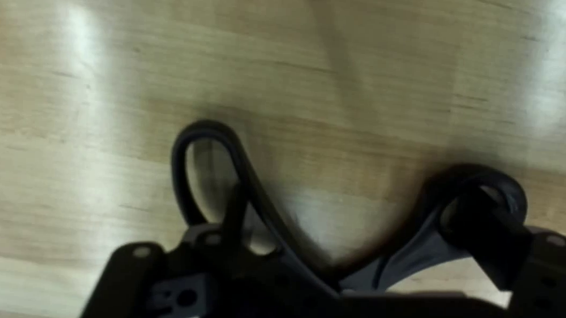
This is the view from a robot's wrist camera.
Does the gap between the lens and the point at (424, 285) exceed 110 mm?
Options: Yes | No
Yes

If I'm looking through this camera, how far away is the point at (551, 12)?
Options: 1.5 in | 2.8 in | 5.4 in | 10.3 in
5.4 in

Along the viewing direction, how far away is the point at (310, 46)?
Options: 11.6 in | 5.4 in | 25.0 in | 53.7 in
5.4 in

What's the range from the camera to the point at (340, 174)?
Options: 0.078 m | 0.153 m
0.153 m

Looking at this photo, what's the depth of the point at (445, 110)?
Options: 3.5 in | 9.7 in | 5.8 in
5.8 in

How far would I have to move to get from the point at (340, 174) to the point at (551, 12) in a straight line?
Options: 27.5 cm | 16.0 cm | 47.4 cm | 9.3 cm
9.3 cm

